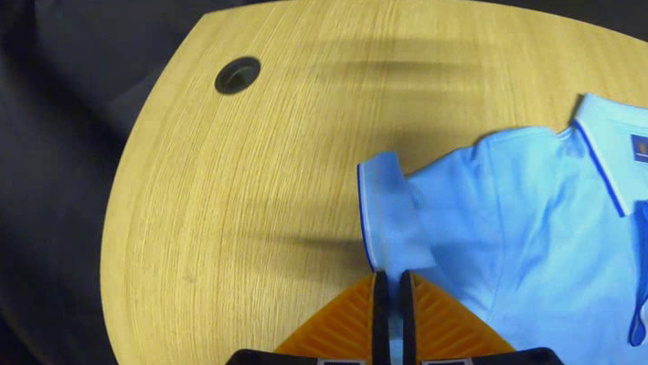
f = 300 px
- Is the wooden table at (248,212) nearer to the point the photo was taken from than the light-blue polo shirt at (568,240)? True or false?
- False
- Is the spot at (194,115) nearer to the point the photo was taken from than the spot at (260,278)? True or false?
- False
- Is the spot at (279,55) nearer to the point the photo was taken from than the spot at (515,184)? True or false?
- False
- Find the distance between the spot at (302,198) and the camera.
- 24.4 centimetres
